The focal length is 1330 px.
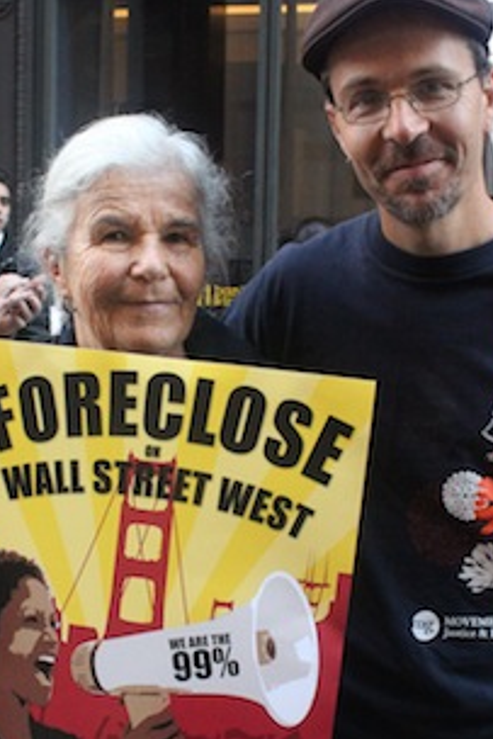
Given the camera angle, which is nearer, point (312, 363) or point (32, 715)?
point (32, 715)

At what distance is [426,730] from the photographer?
1895mm

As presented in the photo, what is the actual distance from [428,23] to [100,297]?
0.57m

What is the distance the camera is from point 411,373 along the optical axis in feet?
6.30

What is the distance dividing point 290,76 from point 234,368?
719 cm

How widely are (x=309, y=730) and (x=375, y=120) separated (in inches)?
32.4

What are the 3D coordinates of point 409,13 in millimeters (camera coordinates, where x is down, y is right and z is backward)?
(-474, 217, -1819)

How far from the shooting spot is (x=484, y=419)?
6.24ft

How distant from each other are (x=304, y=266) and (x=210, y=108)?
22.7 feet

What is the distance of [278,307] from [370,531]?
39 centimetres

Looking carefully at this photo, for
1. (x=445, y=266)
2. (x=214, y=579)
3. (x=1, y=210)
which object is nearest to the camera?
(x=214, y=579)

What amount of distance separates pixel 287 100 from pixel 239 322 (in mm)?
6659

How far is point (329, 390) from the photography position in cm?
164

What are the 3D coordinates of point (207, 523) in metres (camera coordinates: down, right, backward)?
(0.19, -0.05, -1.64)

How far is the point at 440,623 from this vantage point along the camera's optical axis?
74.6 inches

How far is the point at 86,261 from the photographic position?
1834 mm

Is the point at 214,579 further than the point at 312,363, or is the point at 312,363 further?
the point at 312,363

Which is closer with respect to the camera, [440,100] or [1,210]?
[440,100]

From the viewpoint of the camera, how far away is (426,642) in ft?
6.22

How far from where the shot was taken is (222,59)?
876cm

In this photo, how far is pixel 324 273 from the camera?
6.72 ft

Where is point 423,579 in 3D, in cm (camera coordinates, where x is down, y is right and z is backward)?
(30, 26, -190)

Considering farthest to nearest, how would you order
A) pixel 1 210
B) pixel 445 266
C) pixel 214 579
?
pixel 1 210, pixel 445 266, pixel 214 579
